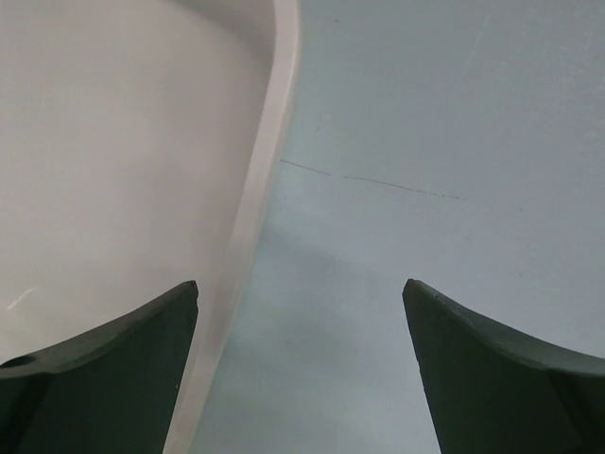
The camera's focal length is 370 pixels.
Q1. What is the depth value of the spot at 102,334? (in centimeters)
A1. approximately 9.2 centimeters

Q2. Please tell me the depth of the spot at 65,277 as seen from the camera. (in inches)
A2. approximately 10.9 inches

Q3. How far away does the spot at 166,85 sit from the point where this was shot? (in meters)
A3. approximately 0.223 meters

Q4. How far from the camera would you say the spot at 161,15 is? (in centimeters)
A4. approximately 21.3 centimeters

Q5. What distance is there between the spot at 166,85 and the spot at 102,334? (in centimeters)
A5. approximately 17.6 centimeters

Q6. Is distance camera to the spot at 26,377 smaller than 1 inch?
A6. no

